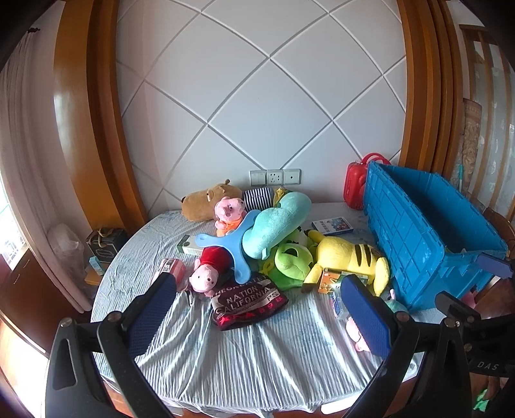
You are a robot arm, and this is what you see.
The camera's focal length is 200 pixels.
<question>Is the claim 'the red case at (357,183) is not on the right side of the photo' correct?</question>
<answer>No</answer>
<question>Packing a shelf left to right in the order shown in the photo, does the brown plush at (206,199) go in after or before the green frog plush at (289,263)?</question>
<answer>Before</answer>
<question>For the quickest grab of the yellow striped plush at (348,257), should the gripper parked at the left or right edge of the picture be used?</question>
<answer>Right</answer>
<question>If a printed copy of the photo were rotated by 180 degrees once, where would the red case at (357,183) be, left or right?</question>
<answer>Left</answer>
